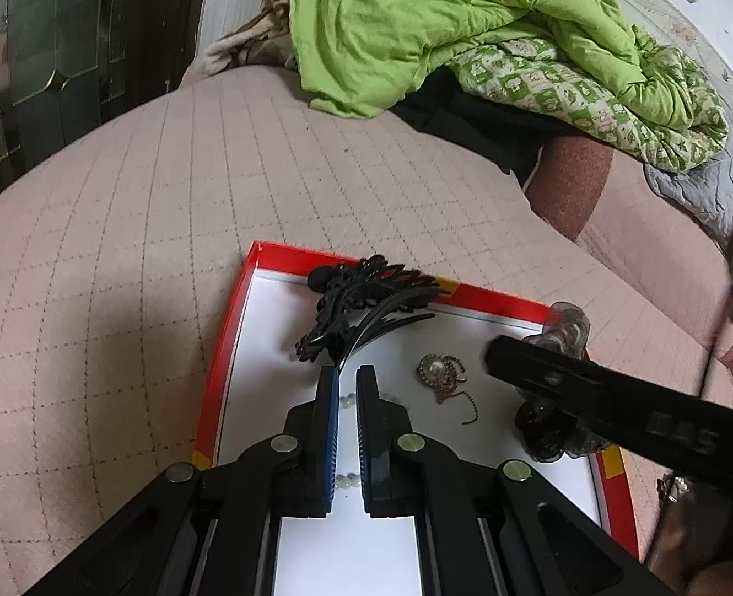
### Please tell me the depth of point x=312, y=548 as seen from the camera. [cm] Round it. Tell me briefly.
The depth of point x=312, y=548 is 12 centimeters.

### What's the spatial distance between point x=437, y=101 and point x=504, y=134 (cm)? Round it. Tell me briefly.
Point x=504, y=134 lies at a distance from point x=437, y=101 of about 12 centimeters.

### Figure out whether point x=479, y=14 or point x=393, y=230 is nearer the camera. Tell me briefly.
Measured from the camera, the closer of point x=393, y=230 and point x=479, y=14 is point x=393, y=230.

